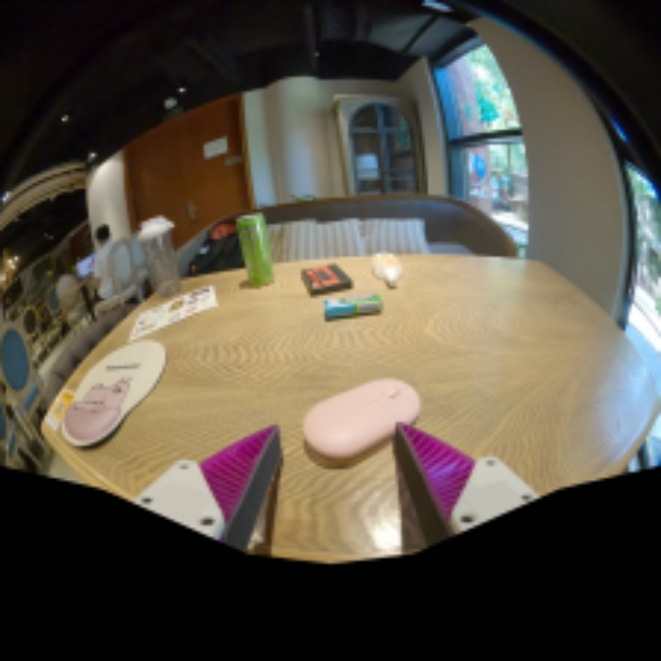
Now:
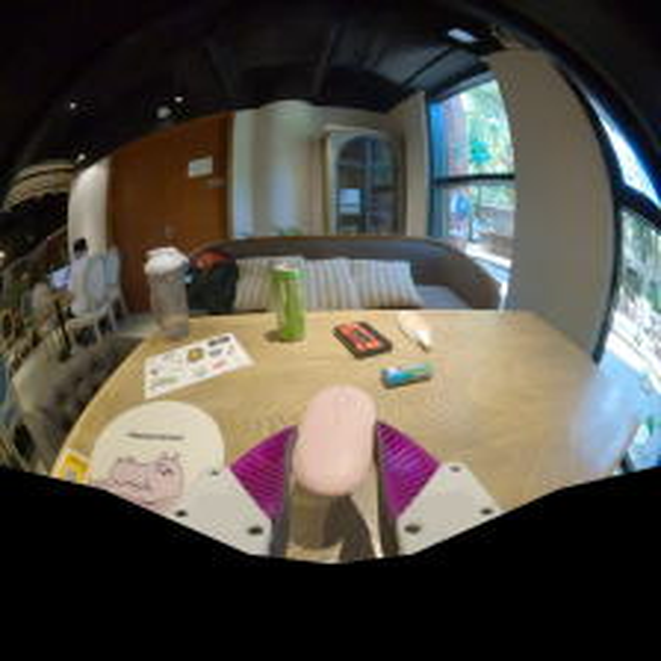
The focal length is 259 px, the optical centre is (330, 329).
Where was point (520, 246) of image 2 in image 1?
[536, 202]
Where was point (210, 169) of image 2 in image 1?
[226, 148]
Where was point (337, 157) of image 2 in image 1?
[349, 125]
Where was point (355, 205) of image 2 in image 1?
[373, 169]
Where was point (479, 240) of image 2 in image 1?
[499, 199]
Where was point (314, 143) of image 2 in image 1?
[326, 114]
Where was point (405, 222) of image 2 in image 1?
[426, 184]
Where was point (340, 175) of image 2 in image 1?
[355, 142]
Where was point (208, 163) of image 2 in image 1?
[223, 143]
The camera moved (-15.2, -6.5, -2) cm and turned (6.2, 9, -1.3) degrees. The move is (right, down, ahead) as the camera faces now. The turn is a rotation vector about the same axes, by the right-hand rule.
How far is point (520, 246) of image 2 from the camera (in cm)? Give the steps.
Match in image 1: (536, 202)
Lens distortion: too large to triangulate
Estimated depth ≈ 108.9 cm
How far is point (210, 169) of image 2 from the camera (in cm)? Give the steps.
Match in image 1: (226, 148)
Lens distortion: too large to triangulate
Estimated depth ≈ 239.8 cm
